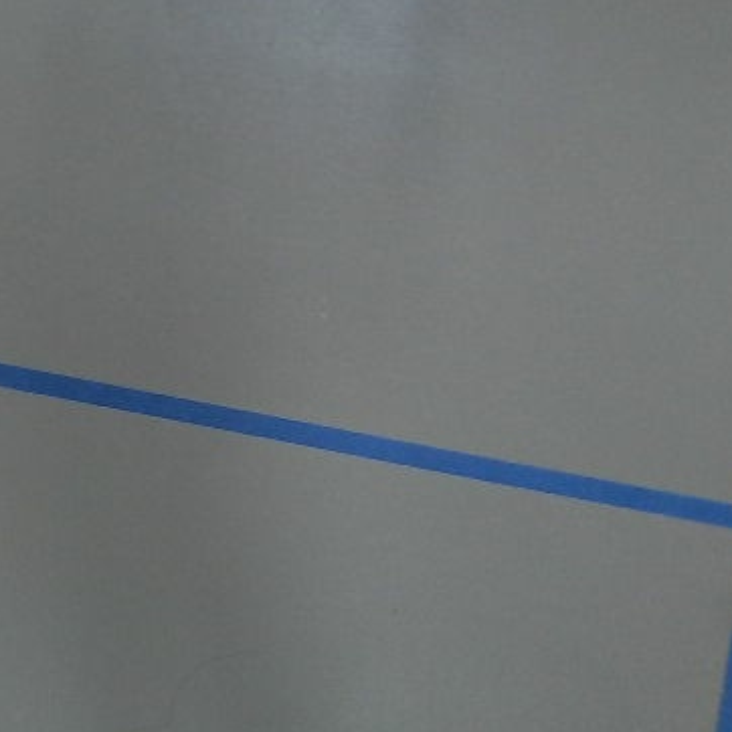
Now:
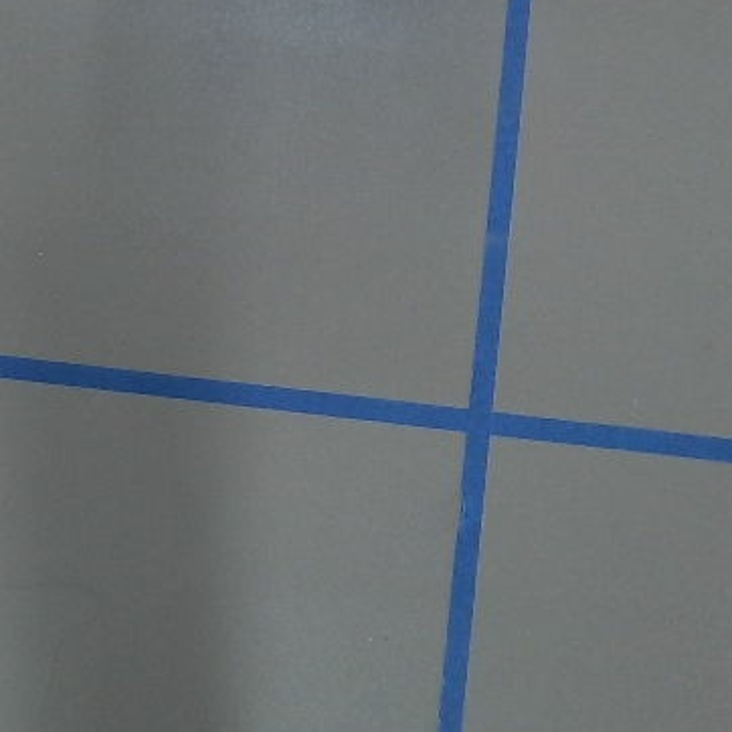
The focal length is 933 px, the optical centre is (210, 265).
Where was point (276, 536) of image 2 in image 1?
[550, 623]
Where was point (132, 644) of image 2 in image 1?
[396, 721]
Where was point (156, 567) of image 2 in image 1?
[426, 645]
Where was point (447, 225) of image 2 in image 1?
out of view
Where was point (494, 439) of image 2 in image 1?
out of view
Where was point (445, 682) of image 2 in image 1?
out of view
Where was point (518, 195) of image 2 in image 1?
out of view
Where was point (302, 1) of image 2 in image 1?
[611, 76]
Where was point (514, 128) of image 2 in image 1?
out of view
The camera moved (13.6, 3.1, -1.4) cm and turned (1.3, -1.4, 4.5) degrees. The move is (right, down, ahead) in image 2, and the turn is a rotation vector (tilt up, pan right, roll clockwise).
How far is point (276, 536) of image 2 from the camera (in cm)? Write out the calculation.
Same point in image 1: (550, 623)
Lens distortion: small
With the camera's turn undone = (550, 623) rotated by (-1.3, 1.4, -4.5) degrees = (608, 622)
Disparity in x = 608 − 276 = 332 px
Pixels from centre = 608 − 210 = 398 px
Depth = (focal length × move right − pixels from centre × move ahead) / disparity = (933 × 13.6 − 398 × (-1.4)) / 332 = (12688.8 − (-557.2)) / 332 = 13246 / 332 = 39.9 cm
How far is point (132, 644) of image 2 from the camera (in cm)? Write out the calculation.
Same point in image 1: (396, 721)
Lens distortion: small
With the camera's turn undone = (396, 721) rotated by (-1.3, 1.4, -4.5) degrees = (459, 733)
Disparity in x = 459 − 132 = 327 px
Pixels from centre = 459 − 210 = 249 px
Depth = (focal length × move right − pixels from centre × move ahead) / disparity = (933 × 13.6 − 249 × (-1.4)) / 327 = (12688.8 − (-348.6)) / 327 = 13037.4 / 327 = 39.9 cm
